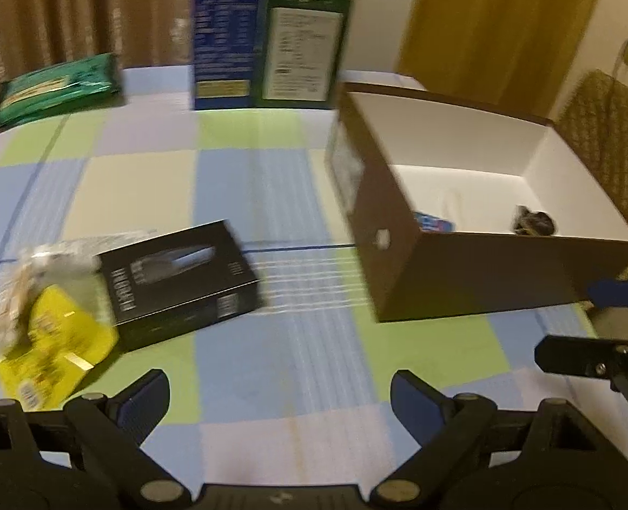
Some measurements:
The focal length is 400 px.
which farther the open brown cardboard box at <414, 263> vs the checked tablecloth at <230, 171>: The checked tablecloth.
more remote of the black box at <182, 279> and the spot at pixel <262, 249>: The spot at pixel <262, 249>.
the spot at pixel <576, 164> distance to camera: 47.5 centimeters.
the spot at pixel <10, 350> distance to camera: 25.8 centimeters.
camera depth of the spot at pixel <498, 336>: 38.5 centimeters.
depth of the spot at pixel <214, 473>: 25.3 centimeters.
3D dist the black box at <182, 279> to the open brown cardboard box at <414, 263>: 18.5 centimeters.
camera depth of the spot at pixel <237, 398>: 29.7 centimeters.
